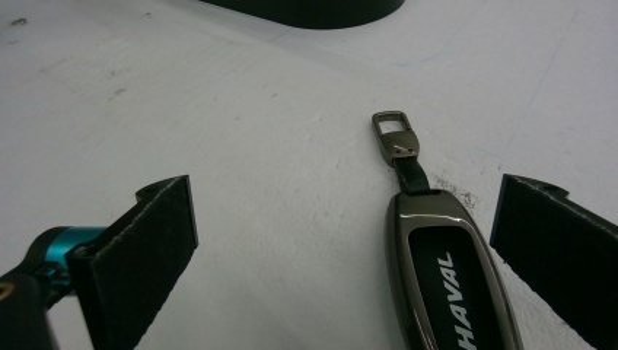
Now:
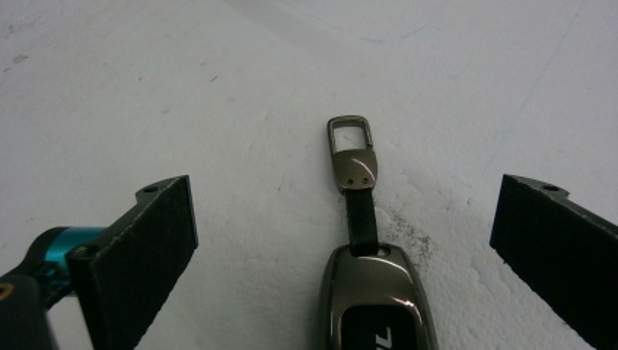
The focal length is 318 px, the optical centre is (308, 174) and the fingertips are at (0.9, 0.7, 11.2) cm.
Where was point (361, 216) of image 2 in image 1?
[411, 172]
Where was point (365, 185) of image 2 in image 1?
[410, 154]
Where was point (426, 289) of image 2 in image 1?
[476, 222]
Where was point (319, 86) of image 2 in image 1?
[361, 95]
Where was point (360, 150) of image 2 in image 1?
[402, 132]
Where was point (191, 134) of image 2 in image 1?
[260, 132]
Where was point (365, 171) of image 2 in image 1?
[409, 144]
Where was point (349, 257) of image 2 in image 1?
[406, 197]
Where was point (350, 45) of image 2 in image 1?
[382, 68]
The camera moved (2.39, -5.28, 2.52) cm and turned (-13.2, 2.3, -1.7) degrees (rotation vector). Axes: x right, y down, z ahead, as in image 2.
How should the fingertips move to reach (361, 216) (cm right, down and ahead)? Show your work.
Same point in image 1: (411, 172)
Lens distortion: small
With the camera's turn undone = (411, 172) rotated by (13.2, -2.3, 1.7) degrees = (401, 101)
Parallax in y = 101 - 216 = -115 px
Pixels from centre = 101 - 174 = -73 px
Depth = (focal length × move down - pixels from centre × move ahead) / parallax = (318 × (-5.28) - (-73) × 2.52) / (-115) = (-1679.04 - (-183.96)) / (-115) = -1495.08 / (-115) = 13.0 cm
Right of the camera = (x - centre x) × depth / focal length = (361 - 308) × 13.0 / 318 = 2.2 cm
Down from the camera = (y - centre y) × depth / focal length = (216 - 174) × 13.0 / 318 = 1.7 cm
Offset = (right, down, depth) - fingertips = (2.2, 1.7, 13.0) - (0.9, 0.7, 11.2) = (1.3, 1.0, 1.8) cm
Is that point where the fingertips would close? maybe
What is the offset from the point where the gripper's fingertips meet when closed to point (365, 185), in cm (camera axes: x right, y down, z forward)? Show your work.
Same point in image 1: (410, 154)
Lens distortion: small
With the camera's turn undone = (410, 154) rotated by (13.2, -2.3, 1.7) degrees = (402, 82)
Parallax in y = 82 - 185 = -103 px
Pixels from centre = 82 - 174 = -92 px
Depth = (focal length × move down - pixels from centre × move ahead) / parallax = (318 × (-5.28) - (-92) × 2.52) / (-103) = (-1679.04 - (-231.84)) / (-103) = -1447.2 / (-103) = 14.1 cm
Right of the camera = (x - centre x) × depth / focal length = (365 - 308) × 14.1 / 318 = 2.5 cm
Down from the camera = (y - centre y) × depth / focal length = (185 - 174) × 14.1 / 318 = 0.5 cm
Offset = (right, down, depth) - fingertips = (2.5, 0.5, 14.1) - (0.9, 0.7, 11.2) = (1.6, -0.2, 2.9) cm
Is that point where the fingertips would close? no
